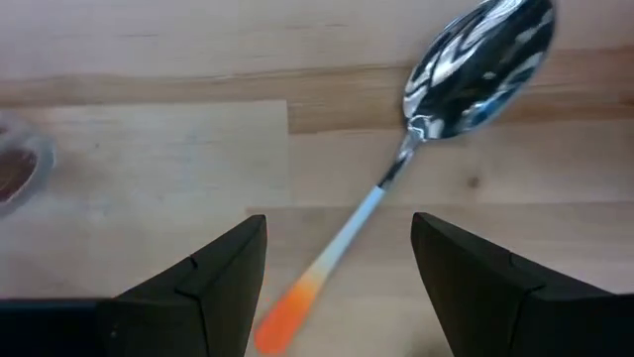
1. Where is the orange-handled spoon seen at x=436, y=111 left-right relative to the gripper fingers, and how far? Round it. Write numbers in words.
three centimetres right
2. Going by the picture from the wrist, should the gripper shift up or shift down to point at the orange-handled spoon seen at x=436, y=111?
up
